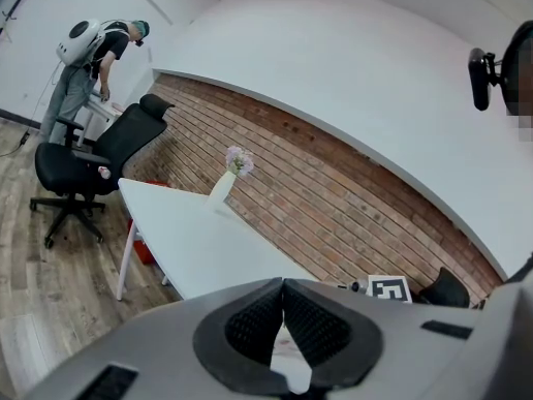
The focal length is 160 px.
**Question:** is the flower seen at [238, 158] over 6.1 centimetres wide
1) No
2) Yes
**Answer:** 2

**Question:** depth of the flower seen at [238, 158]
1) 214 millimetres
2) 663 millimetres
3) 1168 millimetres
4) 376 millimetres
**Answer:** 2

